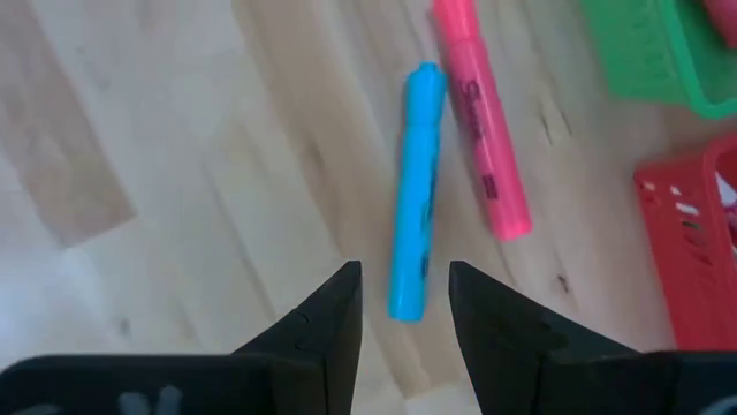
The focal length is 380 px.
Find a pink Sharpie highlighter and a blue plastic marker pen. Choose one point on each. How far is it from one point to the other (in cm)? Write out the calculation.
Pink Sharpie highlighter: pixel (498, 183), depth ≈ 17.2 cm
Blue plastic marker pen: pixel (426, 81), depth ≈ 16.6 cm
Difference in the image plane ≈ 5.7 cm
Depth difference = 17.2 − 16.6 = 0.6 cm
Total distance = √(difference in the image plane² + depth difference²) = √(5.7² + 0.6²) = 5.7 cm
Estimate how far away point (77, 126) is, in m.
0.184
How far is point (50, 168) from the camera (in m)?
0.186
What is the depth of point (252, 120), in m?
0.184
